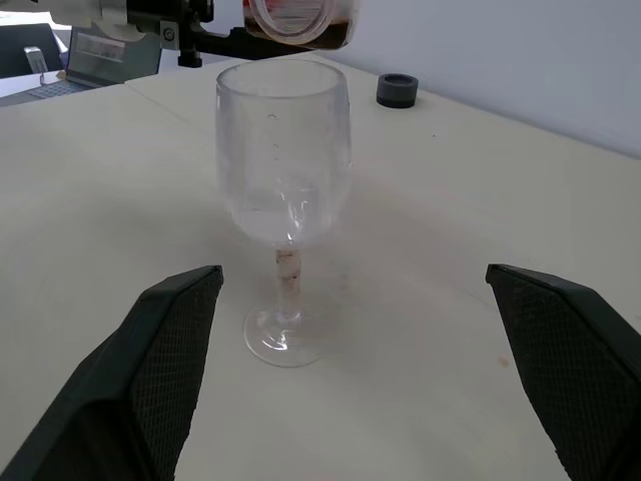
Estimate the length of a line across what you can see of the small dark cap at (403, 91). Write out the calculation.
Actual span ≈ 6.2 cm
Edge pixels: (378, 88), (417, 93)
Apparent span = √((417 − 378)² + (93 − 88)²) = 39 px
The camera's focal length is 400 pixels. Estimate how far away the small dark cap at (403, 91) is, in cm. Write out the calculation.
Depth = focal length × actual span / apparent span = 400 × 6.2 / 39 = 63.6 cm
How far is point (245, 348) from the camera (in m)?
0.271
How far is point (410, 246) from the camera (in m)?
0.367
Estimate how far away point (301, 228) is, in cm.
19.9
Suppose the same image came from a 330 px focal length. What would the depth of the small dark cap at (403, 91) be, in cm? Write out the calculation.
Depth = focal length × actual span / apparent span = 330 × 6.2 / 39 = 52.5 cm
